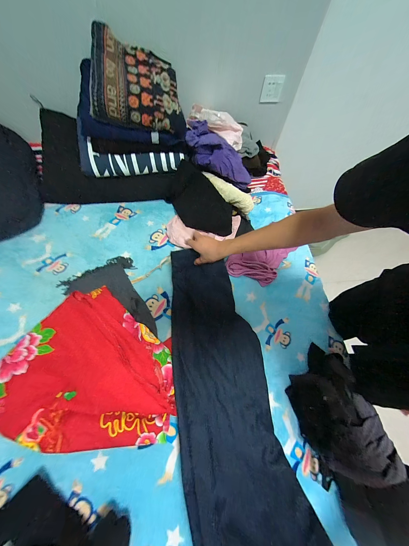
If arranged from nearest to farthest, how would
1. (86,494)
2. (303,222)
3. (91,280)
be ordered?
(303,222) < (86,494) < (91,280)

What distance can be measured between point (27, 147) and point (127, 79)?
65.0 centimetres

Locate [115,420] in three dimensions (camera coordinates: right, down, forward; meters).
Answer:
(-0.230, 0.382, 0.494)

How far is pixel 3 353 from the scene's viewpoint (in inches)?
22.32

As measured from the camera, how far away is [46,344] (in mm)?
561

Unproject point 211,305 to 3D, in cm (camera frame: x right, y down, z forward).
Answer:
(2.2, 10.7, 61.7)

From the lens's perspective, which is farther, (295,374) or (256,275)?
(256,275)

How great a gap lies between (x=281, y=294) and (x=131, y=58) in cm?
95.3

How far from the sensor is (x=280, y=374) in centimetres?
58.8

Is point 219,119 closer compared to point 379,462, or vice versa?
point 379,462

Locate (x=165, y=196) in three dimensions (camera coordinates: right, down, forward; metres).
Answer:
(-0.175, -0.345, 0.859)

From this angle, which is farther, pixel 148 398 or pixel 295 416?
pixel 295 416

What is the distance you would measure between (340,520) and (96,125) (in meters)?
1.35

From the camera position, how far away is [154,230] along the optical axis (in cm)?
79.9

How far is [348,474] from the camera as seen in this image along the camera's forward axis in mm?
466

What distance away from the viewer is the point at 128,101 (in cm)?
60.6

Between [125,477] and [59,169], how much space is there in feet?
3.44

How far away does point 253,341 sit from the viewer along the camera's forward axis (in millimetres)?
611

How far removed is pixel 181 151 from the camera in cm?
75.3

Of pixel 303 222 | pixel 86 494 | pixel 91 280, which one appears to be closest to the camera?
pixel 303 222

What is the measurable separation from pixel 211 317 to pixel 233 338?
0.10 meters

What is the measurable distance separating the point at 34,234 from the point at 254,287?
891 mm

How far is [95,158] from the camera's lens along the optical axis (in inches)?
28.83
